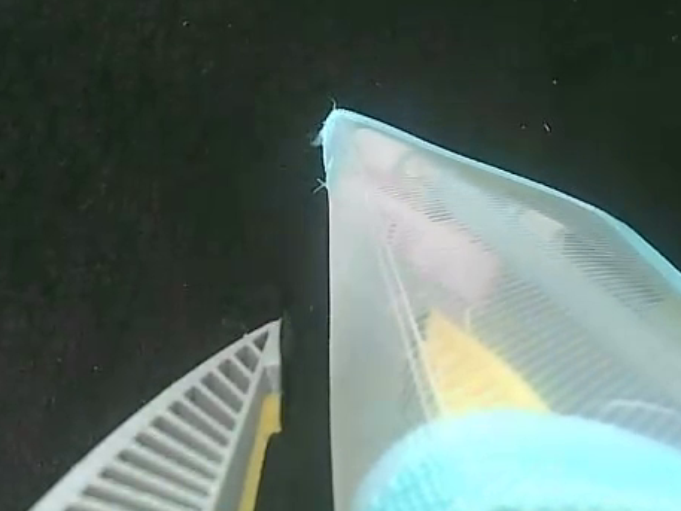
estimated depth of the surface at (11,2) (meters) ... 0.313
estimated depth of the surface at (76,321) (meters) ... 0.290
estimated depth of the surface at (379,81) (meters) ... 0.308
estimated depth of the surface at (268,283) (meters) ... 0.293
